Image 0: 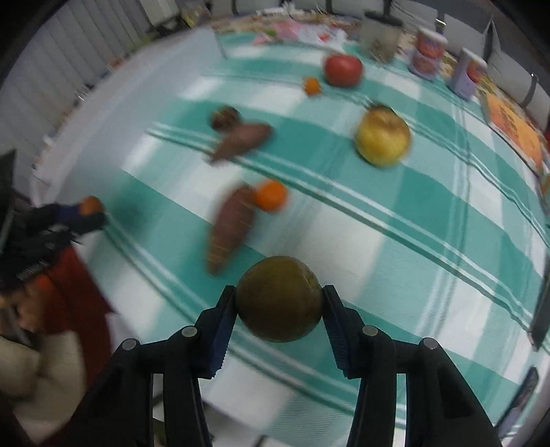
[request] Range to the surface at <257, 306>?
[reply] About 9.5 centimeters from the camera.
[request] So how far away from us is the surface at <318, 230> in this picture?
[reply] Approximately 20.3 centimeters.
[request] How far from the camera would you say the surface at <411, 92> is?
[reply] The surface at <411, 92> sits about 25.4 centimeters away.
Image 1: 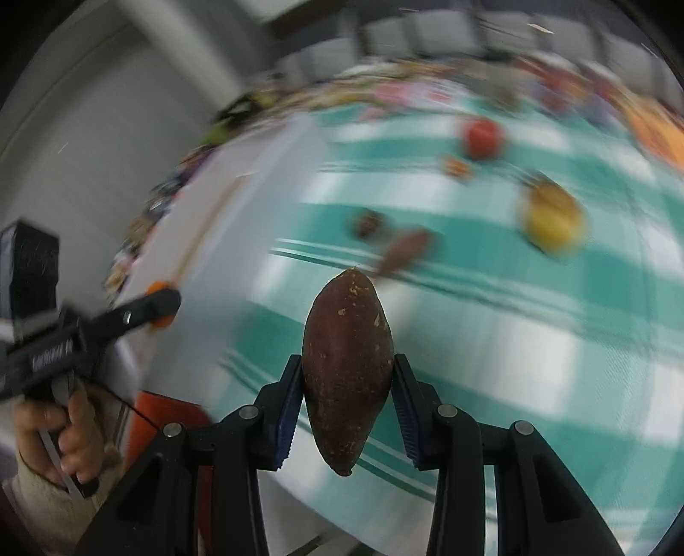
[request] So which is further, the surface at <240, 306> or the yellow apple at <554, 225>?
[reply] The surface at <240, 306>, by depth.
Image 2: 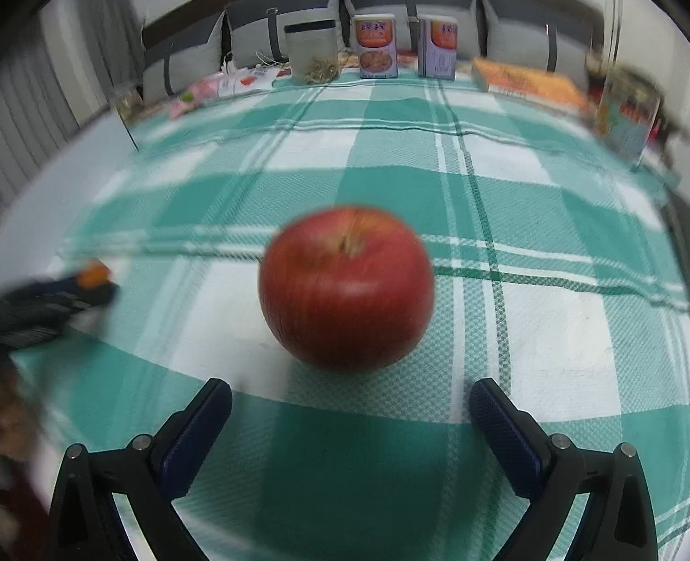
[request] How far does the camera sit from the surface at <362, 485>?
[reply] That's 9.2 centimeters.
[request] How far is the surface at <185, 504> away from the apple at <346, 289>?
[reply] Straight line: 12.8 centimeters.
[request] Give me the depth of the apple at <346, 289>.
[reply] Looks like 8.2 centimeters.
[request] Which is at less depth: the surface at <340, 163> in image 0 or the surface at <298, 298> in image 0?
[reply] It's the surface at <298, 298> in image 0.
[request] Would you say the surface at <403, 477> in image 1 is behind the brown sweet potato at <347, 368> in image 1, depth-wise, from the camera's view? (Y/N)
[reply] Y
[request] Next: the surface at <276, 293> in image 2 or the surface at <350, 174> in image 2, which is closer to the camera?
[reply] That's the surface at <276, 293> in image 2.
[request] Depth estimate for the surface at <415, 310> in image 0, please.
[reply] It's 16.5 centimeters away.
